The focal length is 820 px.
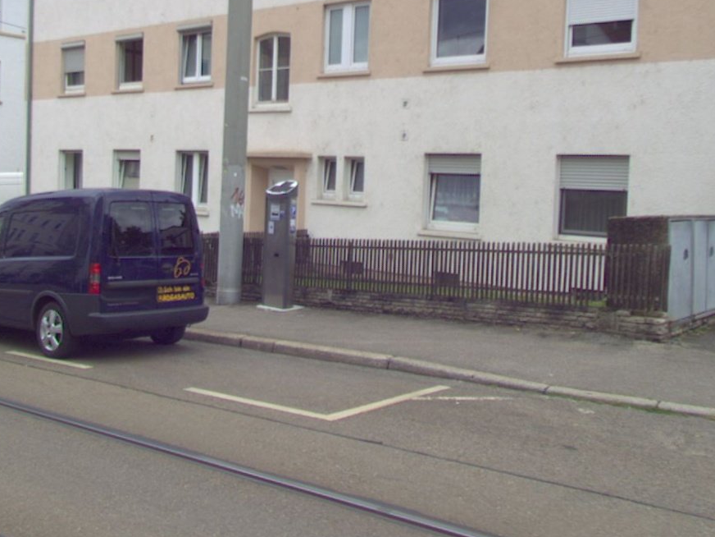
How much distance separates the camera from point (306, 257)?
11.6 metres

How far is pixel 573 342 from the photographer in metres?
8.85

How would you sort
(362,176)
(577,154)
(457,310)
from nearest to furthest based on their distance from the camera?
(457,310)
(577,154)
(362,176)

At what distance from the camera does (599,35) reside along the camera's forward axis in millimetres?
14685

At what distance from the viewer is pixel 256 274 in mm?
12263

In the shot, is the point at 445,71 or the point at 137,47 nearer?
the point at 445,71

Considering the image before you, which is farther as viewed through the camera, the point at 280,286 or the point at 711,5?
the point at 280,286

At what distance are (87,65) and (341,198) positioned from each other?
369 inches

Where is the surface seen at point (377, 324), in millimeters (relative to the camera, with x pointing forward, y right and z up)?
(10147, 230, -658)

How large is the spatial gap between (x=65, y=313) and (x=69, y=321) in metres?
0.12

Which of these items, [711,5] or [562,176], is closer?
[711,5]

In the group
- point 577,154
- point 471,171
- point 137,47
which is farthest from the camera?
point 137,47

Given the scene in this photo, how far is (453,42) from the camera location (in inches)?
620

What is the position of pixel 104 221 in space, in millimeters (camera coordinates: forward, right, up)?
(8033, -2542, 460)

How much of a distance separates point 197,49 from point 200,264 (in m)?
11.0

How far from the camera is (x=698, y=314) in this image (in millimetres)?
9467

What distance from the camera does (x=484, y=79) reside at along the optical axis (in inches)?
554

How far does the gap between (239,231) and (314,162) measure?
497 centimetres

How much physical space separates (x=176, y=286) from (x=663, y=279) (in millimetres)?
5089

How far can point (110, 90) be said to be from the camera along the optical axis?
20609 mm

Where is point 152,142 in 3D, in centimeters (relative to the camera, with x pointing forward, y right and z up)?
(1965, -505, 300)

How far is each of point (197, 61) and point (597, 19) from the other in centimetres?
947

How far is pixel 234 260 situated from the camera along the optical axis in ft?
38.8
